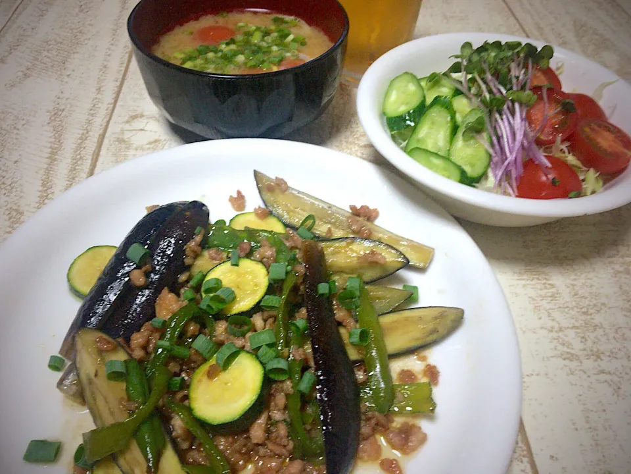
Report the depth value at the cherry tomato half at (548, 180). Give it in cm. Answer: 28.8
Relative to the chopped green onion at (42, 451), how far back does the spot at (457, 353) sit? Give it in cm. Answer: 3.4
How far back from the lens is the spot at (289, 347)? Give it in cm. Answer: 23.9
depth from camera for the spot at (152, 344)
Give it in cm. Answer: 23.7
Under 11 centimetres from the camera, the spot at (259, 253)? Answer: No.
